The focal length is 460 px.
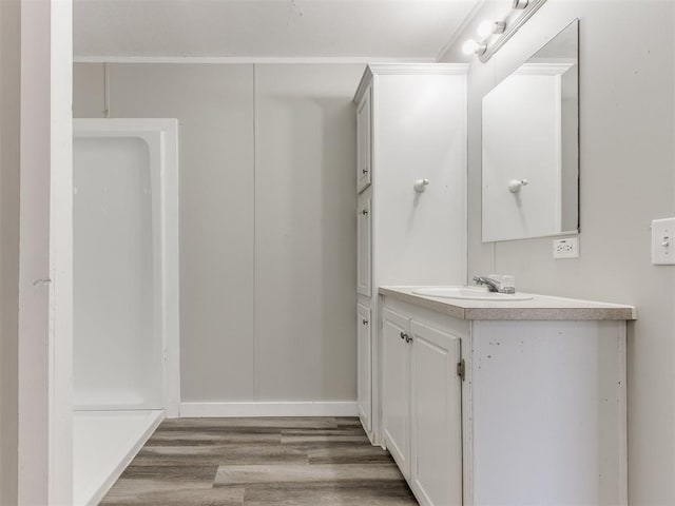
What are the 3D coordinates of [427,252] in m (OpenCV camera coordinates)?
(0.47, 0.00, 2.42)

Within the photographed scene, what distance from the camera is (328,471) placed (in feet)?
7.06

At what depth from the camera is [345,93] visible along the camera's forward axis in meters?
2.90

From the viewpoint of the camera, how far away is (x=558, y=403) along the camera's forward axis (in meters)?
1.28

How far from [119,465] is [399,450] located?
4.24 feet

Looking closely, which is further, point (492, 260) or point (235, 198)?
point (235, 198)

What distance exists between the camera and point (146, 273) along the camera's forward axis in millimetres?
3000

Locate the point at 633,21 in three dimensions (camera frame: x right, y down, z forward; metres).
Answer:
(0.82, -0.64, 1.28)

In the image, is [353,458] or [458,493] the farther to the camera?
[353,458]

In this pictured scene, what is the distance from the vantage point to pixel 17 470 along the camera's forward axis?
0.93 meters

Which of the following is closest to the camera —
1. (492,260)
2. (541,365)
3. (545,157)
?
(541,365)

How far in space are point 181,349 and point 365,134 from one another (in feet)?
5.64

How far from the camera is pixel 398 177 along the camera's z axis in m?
2.41

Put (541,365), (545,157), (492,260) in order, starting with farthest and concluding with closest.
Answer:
(492,260) → (545,157) → (541,365)

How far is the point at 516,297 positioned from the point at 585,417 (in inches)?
17.0

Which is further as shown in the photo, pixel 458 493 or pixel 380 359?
pixel 380 359

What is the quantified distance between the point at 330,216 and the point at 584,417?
6.25 feet

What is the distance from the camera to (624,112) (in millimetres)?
1306

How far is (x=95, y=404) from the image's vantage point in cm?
299

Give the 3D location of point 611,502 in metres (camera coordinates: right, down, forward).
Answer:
(0.76, 0.69, 1.28)

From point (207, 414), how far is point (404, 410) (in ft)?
4.83

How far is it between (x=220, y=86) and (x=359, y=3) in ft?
3.43

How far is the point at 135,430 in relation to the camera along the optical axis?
258 cm
